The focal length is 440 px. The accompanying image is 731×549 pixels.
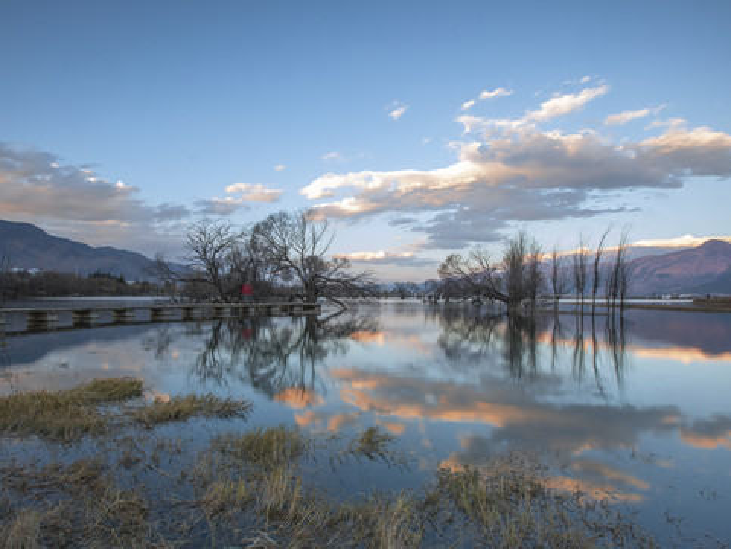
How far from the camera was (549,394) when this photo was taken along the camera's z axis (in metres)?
9.02

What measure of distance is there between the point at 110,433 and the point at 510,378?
325 inches

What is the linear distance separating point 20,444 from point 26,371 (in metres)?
6.30

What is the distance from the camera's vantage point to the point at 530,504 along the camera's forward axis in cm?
409

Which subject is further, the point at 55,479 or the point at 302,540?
the point at 55,479

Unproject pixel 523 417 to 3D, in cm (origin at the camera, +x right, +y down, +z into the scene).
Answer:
(249, 228, 723)

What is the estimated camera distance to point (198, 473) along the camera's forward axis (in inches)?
175

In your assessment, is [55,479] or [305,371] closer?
[55,479]

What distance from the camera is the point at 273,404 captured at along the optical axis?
7685mm

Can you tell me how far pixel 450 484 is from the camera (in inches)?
174

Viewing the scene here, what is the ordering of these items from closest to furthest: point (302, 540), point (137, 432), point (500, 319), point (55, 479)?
point (302, 540) < point (55, 479) < point (137, 432) < point (500, 319)

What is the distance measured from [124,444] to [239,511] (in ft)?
8.09

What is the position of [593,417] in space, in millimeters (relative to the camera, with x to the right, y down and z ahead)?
(3661, 2315, 7395)

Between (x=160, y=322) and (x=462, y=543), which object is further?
(x=160, y=322)

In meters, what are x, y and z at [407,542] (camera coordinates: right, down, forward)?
(0.31, 2.02, 3.36)

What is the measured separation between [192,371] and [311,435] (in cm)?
598

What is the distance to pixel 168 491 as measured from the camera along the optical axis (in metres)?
4.08

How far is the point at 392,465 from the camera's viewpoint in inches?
198

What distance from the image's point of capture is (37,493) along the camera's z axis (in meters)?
3.89

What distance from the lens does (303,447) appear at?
5.49 m

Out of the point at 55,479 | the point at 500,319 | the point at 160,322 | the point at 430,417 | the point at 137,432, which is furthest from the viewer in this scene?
the point at 500,319

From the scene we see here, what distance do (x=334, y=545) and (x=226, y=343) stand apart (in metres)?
14.4

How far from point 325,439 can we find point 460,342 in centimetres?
1278
